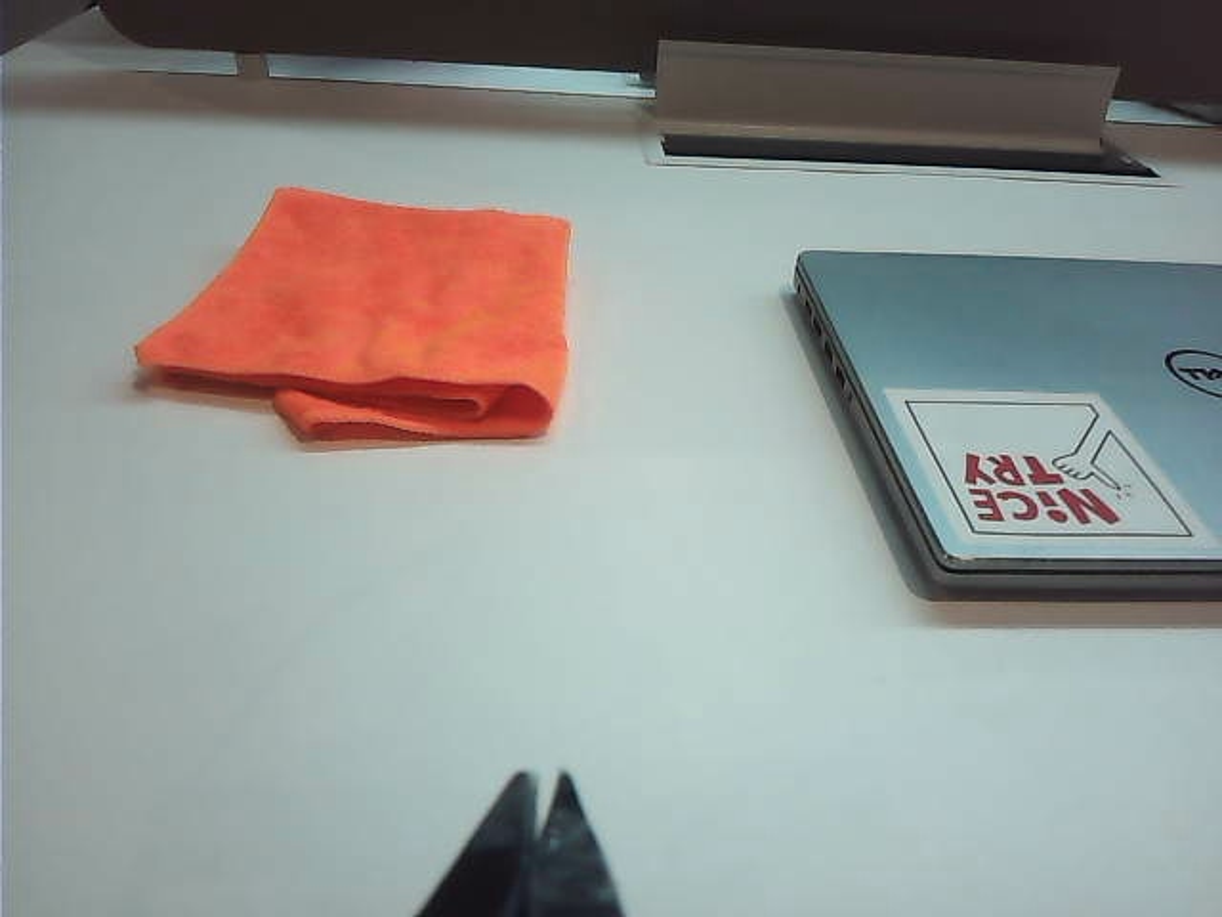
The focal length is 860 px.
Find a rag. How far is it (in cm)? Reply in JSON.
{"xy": [382, 337], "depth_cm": 36.8}
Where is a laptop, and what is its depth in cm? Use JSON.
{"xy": [1032, 423], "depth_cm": 33.8}
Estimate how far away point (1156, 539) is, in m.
0.29
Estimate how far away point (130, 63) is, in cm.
70.0
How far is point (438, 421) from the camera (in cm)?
34.2
